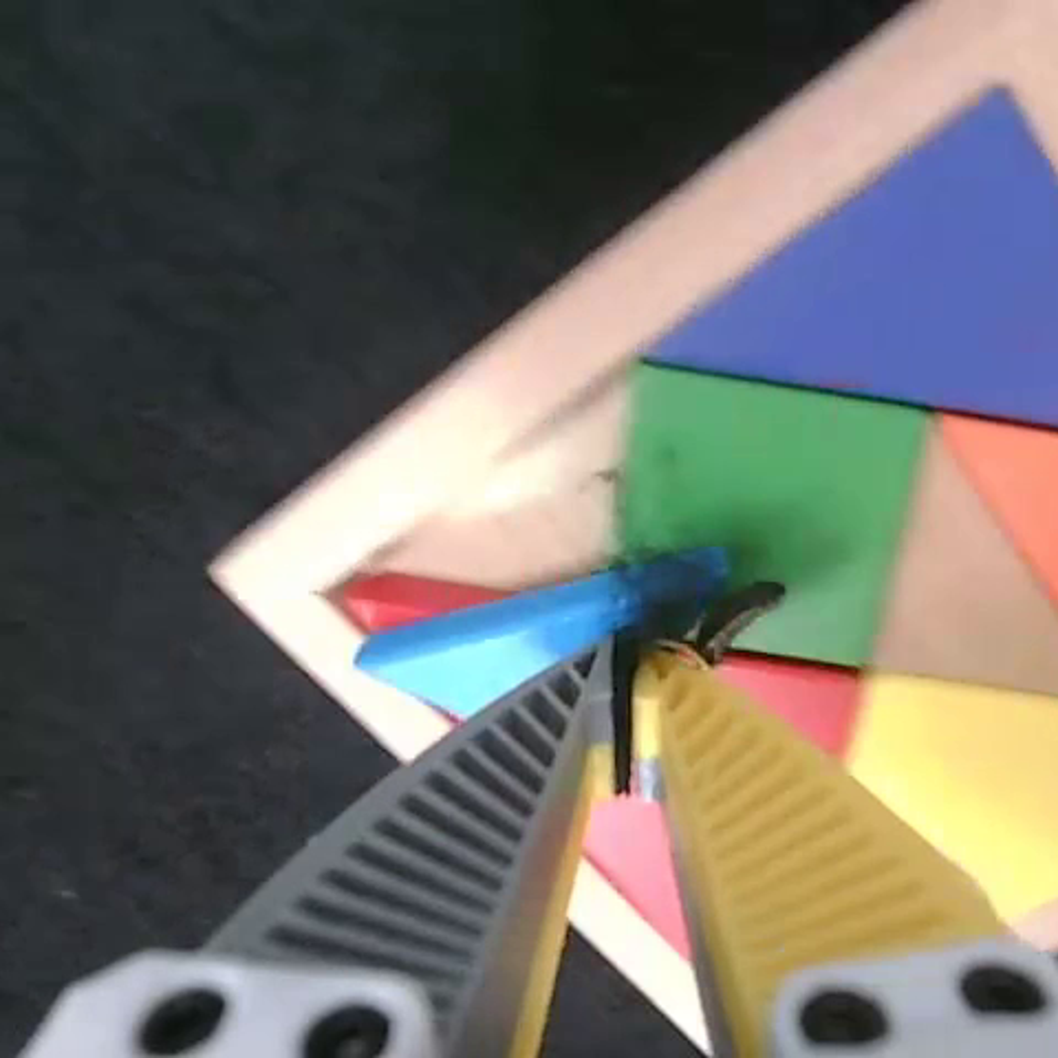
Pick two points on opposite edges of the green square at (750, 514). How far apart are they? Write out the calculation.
Real size ≈ 3.5 cm
Edges: (618, 493), (901, 539)
Size in the image = √((901 - 618)² + (539 - 493)²) = 287 px
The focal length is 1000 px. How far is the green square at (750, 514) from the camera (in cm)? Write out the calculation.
Depth = focal length · real size / size in the image = 1000 · 3.5 / 287 = 12.2 cm
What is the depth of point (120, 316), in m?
0.121
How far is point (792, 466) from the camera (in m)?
0.117
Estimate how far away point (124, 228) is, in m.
0.116
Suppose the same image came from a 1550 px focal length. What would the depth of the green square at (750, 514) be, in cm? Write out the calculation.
Depth = focal length · real size / size in the image = 1550 · 3.5 / 287 = 18.9 cm
